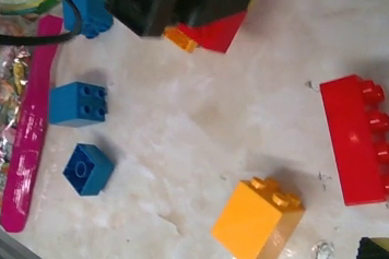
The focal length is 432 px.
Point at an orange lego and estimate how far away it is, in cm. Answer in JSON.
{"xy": [257, 221], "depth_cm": 23.7}
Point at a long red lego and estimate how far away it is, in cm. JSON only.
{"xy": [361, 139], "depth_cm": 20.9}
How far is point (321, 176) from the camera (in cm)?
24.9
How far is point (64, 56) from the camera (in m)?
0.429
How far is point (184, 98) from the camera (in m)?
0.323
